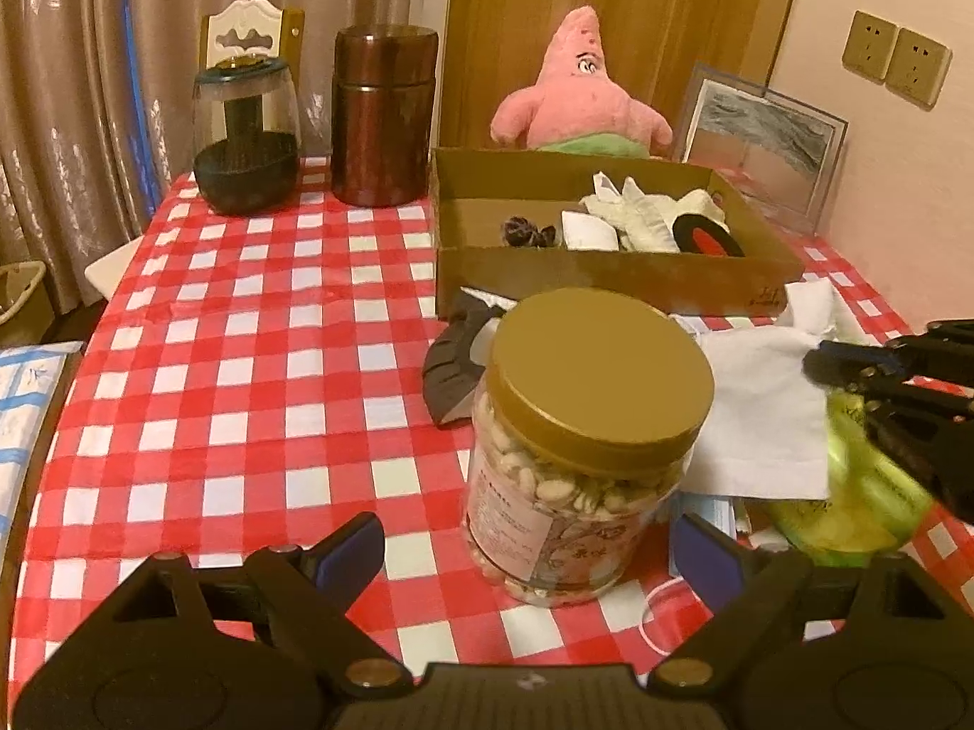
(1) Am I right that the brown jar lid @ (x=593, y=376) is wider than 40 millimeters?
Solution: yes
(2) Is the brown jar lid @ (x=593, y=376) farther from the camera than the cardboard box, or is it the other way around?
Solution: the cardboard box
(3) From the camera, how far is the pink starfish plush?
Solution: 520 millimeters
